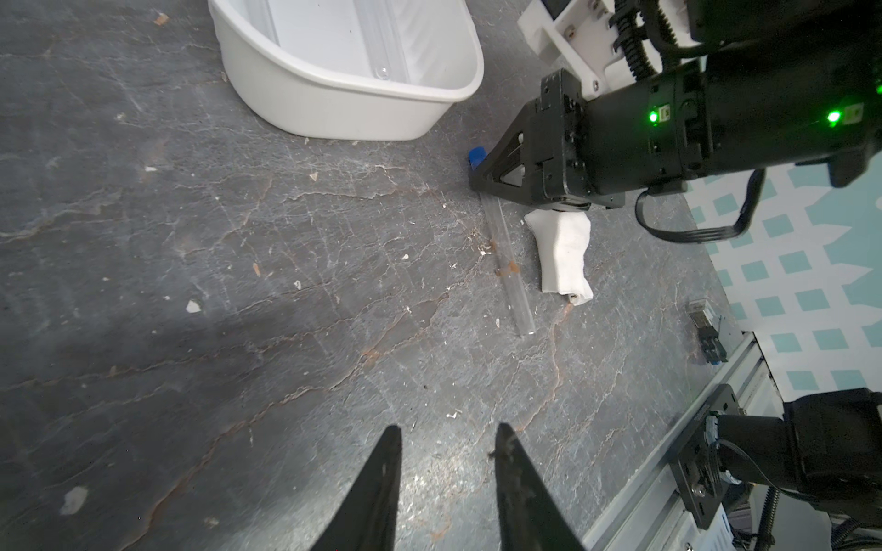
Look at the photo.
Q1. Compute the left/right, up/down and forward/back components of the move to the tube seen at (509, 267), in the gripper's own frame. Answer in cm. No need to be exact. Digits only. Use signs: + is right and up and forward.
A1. +6, -3, +18

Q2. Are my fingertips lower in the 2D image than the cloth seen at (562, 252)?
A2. Yes.

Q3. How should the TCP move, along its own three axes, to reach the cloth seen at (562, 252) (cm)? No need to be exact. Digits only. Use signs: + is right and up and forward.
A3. +10, -2, +18

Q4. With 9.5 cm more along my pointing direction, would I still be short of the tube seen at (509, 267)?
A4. Yes.

